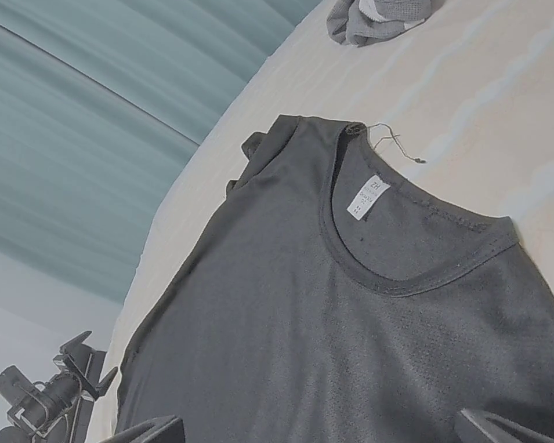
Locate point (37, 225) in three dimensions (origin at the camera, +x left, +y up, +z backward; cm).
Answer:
(169.9, 2.6, -185.2)

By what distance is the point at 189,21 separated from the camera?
1244 mm

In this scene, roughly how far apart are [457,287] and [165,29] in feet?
5.149

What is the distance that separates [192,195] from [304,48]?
46.0cm

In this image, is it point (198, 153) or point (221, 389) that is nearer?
point (221, 389)

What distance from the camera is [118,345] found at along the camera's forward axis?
75.1 centimetres

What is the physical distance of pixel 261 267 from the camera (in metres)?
0.281

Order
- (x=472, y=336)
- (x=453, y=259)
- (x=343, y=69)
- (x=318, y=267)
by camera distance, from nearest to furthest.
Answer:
(x=472, y=336)
(x=453, y=259)
(x=318, y=267)
(x=343, y=69)

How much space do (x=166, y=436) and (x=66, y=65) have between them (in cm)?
179.9

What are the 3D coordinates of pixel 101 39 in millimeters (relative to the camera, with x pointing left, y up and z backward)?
(824, 864, -1228)

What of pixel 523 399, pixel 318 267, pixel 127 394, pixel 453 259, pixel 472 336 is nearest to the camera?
pixel 523 399

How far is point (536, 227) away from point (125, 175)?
1.930 m

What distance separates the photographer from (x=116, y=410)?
50.6 centimetres

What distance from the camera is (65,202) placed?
1779 mm

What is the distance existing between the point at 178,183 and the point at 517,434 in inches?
51.71

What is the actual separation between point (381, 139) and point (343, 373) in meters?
0.179

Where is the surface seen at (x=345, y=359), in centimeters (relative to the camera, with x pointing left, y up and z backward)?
(-3.8, -7.7, -15.4)

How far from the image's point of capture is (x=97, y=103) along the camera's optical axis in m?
1.435

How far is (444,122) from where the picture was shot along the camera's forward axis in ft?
0.613

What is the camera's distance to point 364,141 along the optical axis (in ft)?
0.799

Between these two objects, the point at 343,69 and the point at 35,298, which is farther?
the point at 35,298

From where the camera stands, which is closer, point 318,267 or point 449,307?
point 449,307

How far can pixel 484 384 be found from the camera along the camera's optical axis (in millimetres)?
89
